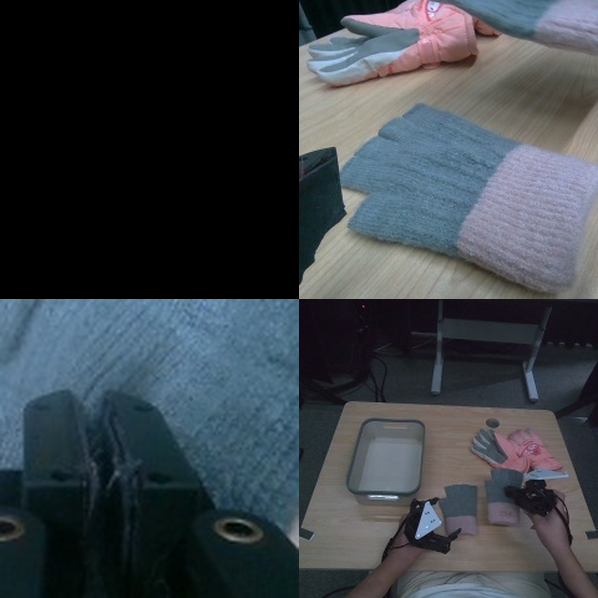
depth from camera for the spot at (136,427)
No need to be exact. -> Roughly 91 millimetres.
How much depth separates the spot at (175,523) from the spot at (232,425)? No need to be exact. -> Roughly 37 millimetres.
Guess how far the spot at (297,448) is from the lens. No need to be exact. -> Roughly 109 millimetres.
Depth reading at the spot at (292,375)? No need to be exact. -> Roughly 108 millimetres.
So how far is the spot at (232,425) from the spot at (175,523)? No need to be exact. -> Roughly 42 millimetres.
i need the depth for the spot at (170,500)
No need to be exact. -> Roughly 77 millimetres.
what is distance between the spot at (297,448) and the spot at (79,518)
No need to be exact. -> Roughly 49 millimetres.
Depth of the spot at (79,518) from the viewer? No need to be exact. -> Roughly 77 millimetres.
